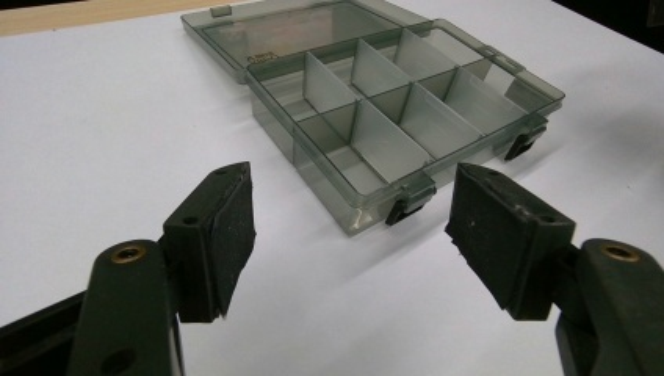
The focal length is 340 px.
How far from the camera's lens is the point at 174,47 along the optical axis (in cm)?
30.2

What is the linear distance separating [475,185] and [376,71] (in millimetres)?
193

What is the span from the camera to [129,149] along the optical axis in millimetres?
223

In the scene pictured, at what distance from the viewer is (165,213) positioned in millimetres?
196

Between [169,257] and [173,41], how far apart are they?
300 millimetres

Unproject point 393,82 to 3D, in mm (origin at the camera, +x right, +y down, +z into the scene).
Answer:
(46, -79, 253)

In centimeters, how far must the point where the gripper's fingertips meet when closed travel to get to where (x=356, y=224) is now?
8.0

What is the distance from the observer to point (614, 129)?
0.303m

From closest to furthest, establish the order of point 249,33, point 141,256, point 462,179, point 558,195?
point 141,256, point 462,179, point 558,195, point 249,33

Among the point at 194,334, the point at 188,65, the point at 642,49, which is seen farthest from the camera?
the point at 642,49

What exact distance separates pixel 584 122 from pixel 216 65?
331mm

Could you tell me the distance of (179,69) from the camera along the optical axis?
0.283m

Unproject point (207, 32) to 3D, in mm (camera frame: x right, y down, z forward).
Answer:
(-118, -148, 320)

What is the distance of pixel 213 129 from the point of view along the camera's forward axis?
244 millimetres

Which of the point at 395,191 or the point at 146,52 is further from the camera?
the point at 146,52

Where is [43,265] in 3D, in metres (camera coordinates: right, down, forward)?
(-0.145, 0.039, 0.169)

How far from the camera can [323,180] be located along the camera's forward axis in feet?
0.654

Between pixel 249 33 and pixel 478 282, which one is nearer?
pixel 478 282

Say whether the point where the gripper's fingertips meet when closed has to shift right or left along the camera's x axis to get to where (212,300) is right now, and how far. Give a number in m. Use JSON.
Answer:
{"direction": "left", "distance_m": 0.036}

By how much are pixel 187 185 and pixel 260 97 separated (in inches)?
2.82

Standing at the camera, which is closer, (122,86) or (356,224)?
(356,224)

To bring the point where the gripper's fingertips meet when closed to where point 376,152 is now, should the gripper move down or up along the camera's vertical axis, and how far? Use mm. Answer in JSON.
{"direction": "up", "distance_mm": 25}

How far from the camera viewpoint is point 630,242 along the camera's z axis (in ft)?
0.732

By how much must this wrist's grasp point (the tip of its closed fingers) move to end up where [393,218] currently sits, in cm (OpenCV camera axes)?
(2.5, 1.5, 8.2)

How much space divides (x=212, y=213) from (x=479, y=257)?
0.226 ft

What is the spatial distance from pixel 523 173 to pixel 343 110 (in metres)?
0.147

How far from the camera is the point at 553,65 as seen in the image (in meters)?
0.367
